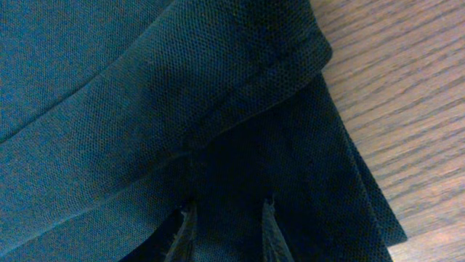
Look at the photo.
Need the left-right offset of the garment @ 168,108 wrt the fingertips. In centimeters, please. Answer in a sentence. Measured left/right from the fingertips, the garment @ 168,108 sits 2.4cm to the left.
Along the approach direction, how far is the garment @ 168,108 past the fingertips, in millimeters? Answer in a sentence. For the fingertips to be even with the garment @ 168,108, the arm must advance 16mm.
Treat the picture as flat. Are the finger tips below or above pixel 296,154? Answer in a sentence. In the picture, the finger tips are below pixel 296,154.
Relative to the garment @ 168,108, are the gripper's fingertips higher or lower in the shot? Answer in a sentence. The gripper's fingertips are lower in the shot.
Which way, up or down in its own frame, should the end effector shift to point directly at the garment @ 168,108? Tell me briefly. You'd move up.
